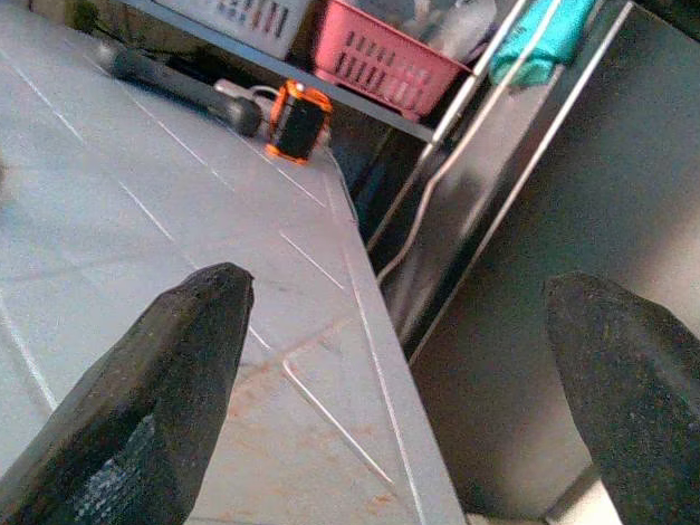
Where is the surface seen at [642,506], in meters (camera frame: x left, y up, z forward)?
(-0.046, -0.038, 0.071)

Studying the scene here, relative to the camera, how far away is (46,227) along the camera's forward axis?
0.260m

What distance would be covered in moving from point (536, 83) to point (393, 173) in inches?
14.37

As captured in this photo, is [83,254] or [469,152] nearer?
[83,254]

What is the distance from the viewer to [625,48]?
0.602 meters

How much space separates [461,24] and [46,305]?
802mm

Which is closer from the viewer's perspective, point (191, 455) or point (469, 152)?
point (191, 455)

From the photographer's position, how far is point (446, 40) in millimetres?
790

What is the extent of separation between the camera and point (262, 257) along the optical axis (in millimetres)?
347

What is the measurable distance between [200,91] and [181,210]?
287 millimetres

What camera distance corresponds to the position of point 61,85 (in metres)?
0.461

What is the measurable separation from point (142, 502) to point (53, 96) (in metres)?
0.488

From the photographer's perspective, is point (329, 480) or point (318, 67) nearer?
point (329, 480)

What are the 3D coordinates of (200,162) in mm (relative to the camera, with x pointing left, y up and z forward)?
(151, 101, 449)

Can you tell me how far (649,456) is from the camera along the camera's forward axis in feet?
0.223

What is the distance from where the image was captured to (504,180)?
0.699 m

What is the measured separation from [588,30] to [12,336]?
0.737 m

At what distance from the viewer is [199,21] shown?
2.272ft

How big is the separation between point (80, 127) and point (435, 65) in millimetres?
594

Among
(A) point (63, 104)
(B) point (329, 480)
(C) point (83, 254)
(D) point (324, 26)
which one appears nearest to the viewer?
(B) point (329, 480)

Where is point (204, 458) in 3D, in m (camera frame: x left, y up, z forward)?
(0.025, -0.034, 0.078)

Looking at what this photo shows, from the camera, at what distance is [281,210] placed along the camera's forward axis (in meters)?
0.442

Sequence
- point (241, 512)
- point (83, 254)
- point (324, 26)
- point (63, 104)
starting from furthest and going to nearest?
point (324, 26) > point (63, 104) > point (83, 254) > point (241, 512)
